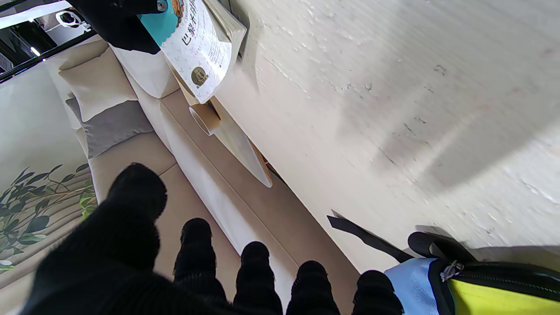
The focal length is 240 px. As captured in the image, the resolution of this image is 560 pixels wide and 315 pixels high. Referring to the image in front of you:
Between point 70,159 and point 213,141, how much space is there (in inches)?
15.31

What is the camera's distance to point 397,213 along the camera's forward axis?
0.23 meters

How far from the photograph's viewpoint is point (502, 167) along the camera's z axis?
0.391ft

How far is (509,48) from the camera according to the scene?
9.1cm

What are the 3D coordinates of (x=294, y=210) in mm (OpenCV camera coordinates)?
(58, 105, 526)

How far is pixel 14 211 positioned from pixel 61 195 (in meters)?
0.10

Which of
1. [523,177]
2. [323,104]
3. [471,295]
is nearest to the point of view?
[523,177]

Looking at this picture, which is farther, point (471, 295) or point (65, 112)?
point (65, 112)

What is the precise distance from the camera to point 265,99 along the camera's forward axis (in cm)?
35.5

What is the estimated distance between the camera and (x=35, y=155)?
0.63m

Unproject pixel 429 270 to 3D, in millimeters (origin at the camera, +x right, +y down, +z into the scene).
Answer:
(123, 82, 181)

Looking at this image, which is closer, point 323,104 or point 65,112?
point 323,104

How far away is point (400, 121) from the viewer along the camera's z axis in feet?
0.53

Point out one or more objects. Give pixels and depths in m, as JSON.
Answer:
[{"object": "zipper", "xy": [502, 273], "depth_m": 0.140}]

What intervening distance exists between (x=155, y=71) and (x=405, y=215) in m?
0.80

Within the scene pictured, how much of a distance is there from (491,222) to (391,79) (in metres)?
0.11

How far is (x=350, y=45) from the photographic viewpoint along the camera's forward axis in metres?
0.16

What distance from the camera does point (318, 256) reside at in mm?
471
